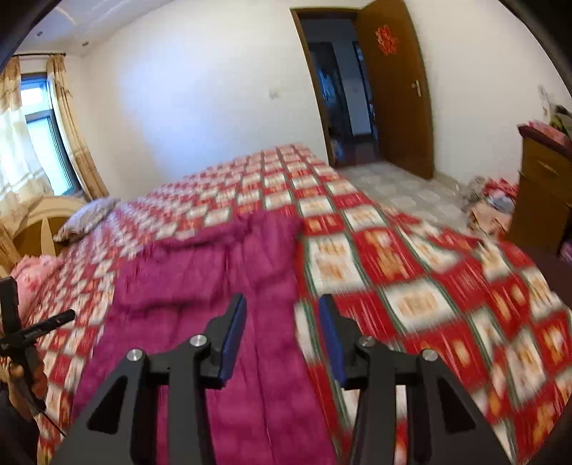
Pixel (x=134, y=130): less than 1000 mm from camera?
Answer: No.
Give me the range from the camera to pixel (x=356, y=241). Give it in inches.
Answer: About 16.1 in.
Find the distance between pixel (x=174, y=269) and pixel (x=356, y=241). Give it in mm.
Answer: About 398 mm.
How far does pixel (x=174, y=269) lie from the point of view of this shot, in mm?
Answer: About 463 mm.
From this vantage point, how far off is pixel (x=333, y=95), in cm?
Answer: About 314.6 cm.
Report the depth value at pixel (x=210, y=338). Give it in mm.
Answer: About 78 mm.
